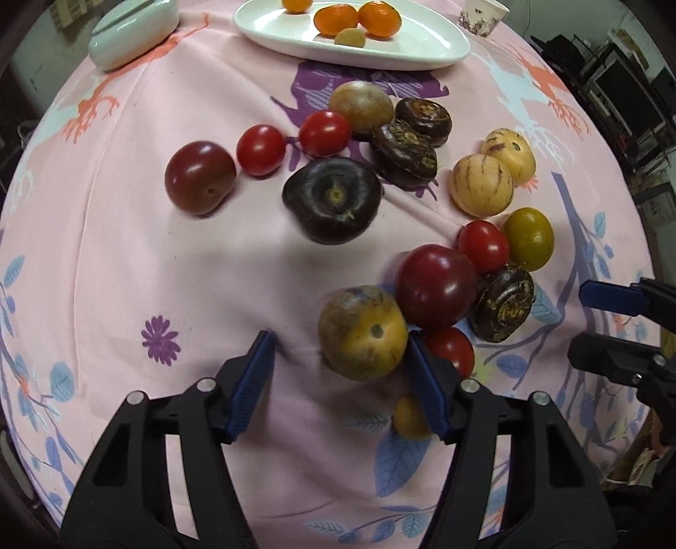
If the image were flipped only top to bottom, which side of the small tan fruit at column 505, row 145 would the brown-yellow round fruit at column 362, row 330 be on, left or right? Left.
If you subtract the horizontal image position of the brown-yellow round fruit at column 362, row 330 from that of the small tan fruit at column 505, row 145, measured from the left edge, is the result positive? Yes.
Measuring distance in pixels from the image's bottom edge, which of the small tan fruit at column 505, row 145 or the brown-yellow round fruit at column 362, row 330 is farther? The small tan fruit.
